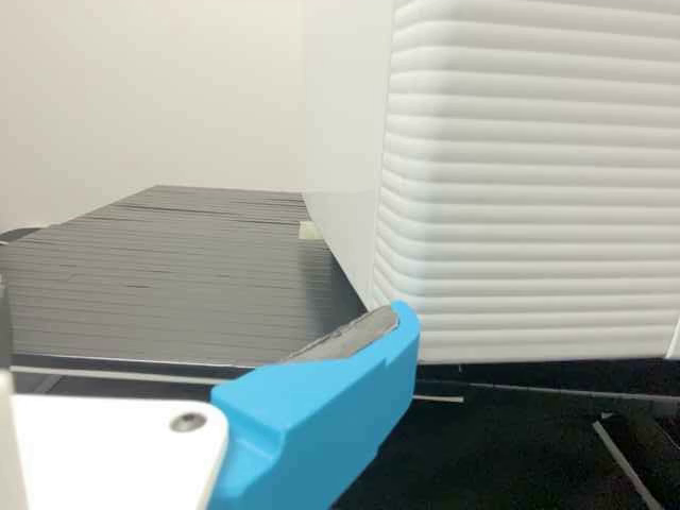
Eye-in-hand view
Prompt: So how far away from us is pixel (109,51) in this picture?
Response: 29.4 in

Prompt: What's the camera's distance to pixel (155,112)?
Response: 30.5 in

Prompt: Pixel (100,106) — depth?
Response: 30.4 in

